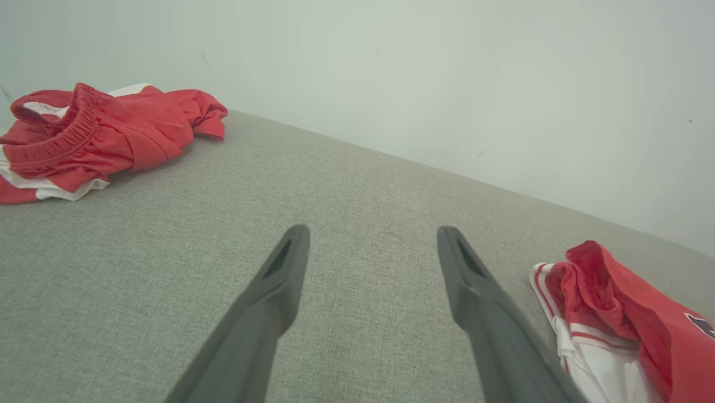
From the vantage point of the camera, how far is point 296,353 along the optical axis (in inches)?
7.83

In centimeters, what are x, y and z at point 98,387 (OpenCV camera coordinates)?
(-13.6, 9.8, 16.4)

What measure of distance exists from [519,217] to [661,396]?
0.234 m

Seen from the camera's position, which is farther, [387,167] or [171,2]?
[171,2]

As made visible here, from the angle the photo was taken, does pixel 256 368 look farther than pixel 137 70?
No

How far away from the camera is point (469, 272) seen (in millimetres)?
83

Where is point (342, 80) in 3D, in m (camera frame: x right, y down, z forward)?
(-0.031, -0.234, 0.623)

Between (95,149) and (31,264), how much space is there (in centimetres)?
9.4

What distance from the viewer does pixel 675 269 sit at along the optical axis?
0.418 m

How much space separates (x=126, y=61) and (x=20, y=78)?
270 mm

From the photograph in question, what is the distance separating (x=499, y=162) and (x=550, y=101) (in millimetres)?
149

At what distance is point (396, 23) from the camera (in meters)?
0.569

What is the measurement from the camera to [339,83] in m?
0.626

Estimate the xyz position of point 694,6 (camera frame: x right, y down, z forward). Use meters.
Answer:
(0.586, -0.340, 0.523)

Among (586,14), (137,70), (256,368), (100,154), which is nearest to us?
(256,368)

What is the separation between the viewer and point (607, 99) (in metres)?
0.610

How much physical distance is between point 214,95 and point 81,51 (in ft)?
0.919

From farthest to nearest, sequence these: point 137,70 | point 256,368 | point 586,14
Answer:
point 137,70
point 586,14
point 256,368

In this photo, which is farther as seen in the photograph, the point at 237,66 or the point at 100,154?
the point at 237,66

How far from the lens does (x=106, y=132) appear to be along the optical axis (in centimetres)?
25.6

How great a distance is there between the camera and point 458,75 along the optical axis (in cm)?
60.5

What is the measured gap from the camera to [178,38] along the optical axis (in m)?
0.605

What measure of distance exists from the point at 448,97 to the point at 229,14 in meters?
0.432
